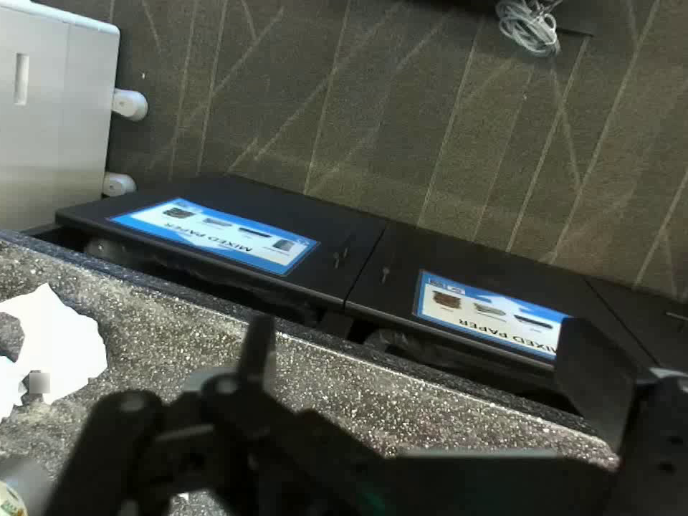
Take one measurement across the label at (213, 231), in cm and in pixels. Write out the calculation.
Actual size ≈ 28.4 cm
Edge pixels: (143, 209), (302, 259)
Size in the image = √((302 − 143)² + (259 − 209)²) = 167 px
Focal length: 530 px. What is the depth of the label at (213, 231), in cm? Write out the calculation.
Distance from the camera = focal length × actual size / size in the image = 530 × 28.4 / 167 = 90.1 cm
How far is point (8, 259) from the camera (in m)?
0.606
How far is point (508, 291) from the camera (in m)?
0.942
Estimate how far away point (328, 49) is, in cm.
128.2
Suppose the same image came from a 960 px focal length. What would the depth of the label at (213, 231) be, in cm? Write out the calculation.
Distance from the camera = focal length × actual size / size in the image = 960 × 28.4 / 167 = 163.3 cm
